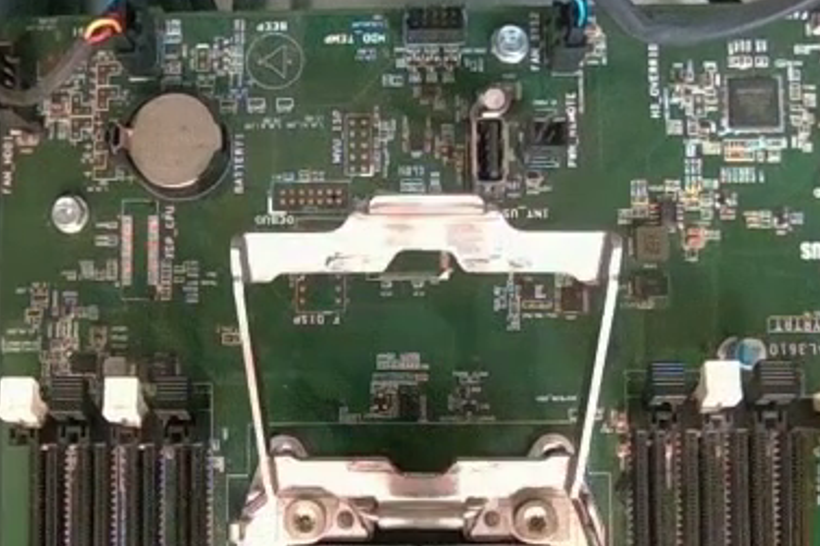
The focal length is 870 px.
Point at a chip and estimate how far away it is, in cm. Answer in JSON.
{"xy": [751, 94], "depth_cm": 18.2}
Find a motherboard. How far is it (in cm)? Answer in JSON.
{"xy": [731, 301], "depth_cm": 18.0}
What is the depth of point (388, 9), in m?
0.185
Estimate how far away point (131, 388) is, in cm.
16.4
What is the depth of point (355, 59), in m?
0.185
